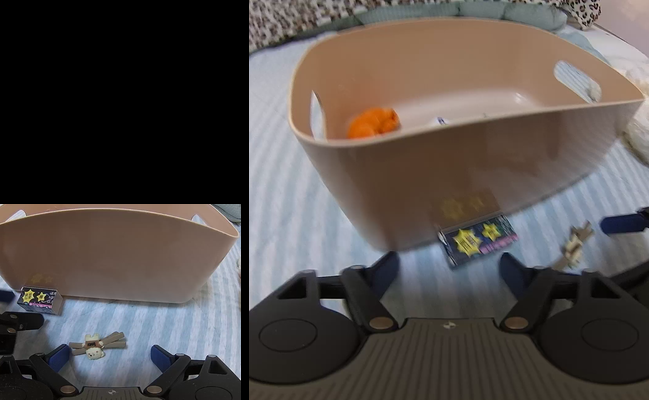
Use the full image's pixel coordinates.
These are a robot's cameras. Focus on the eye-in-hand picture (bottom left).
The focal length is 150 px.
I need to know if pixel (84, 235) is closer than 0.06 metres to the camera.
no
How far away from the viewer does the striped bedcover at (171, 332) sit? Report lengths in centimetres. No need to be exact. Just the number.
16
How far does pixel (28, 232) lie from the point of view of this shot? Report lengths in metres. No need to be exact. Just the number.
0.09
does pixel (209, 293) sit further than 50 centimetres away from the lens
no
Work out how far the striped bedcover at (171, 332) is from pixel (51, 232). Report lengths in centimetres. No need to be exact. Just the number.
16
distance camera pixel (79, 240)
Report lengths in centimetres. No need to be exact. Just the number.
10
